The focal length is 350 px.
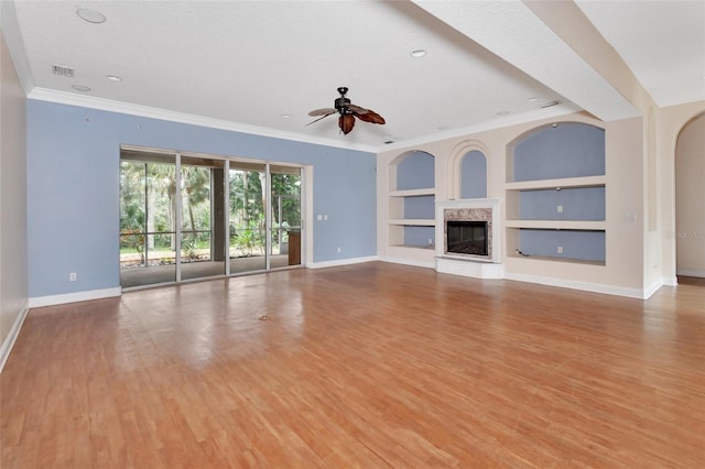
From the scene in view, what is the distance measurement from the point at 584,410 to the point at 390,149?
24.2ft

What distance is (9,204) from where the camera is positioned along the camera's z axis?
11.5 ft

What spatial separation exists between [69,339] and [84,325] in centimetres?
51

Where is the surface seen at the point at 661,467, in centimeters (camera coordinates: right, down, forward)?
(151, 114, 172)

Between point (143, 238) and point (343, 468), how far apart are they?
5.88 m

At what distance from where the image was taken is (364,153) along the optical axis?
8984mm

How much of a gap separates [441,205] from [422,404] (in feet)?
19.2

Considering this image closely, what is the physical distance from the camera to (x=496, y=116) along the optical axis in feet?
20.6

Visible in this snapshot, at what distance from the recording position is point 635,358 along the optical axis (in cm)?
301

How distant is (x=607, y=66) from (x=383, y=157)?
5.70m

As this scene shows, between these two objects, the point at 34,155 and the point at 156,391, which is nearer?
the point at 156,391

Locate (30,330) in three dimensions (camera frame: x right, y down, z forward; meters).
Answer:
(-3.50, 1.05, 3.81)

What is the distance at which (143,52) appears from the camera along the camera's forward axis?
375cm

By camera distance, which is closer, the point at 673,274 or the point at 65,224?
the point at 65,224

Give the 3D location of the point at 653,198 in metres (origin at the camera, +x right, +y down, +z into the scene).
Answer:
(4.76, -0.57, 5.55)

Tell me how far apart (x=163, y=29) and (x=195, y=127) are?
10.4ft

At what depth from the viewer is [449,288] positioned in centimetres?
586

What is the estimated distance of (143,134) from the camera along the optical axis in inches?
225

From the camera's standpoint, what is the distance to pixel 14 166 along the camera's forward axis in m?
3.81

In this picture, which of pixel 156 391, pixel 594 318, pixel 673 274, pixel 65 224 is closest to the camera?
pixel 156 391

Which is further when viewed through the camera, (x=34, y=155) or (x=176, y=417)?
(x=34, y=155)

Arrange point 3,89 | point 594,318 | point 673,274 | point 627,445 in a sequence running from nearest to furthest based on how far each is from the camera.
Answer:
point 627,445, point 3,89, point 594,318, point 673,274

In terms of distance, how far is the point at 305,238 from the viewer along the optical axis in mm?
8141
